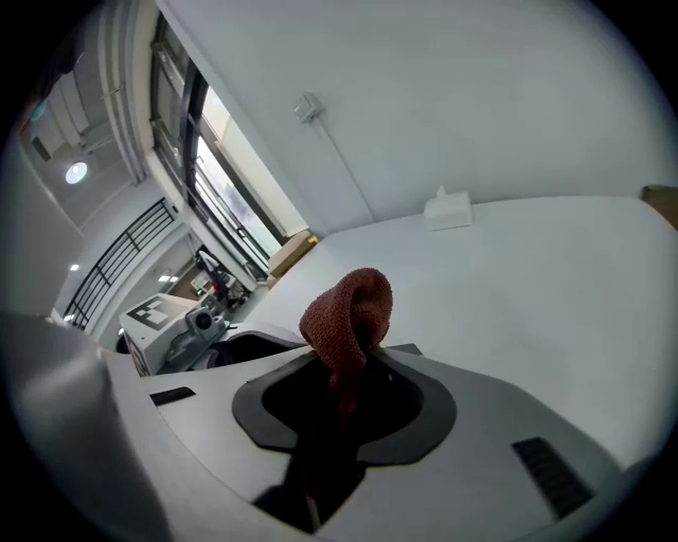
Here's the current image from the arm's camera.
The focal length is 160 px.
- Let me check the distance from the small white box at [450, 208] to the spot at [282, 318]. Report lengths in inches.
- I get 19.9 inches.
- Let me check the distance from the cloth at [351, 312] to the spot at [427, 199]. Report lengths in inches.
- I get 21.2 inches.
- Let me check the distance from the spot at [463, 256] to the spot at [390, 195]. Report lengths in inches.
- I get 14.8 inches.
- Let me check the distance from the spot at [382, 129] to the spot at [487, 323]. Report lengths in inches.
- I get 21.3 inches.
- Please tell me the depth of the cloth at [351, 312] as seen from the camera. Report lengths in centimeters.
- Roughly 7.8 centimeters from the viewpoint.
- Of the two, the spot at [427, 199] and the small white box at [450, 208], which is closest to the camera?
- The nearer one is the small white box at [450, 208].
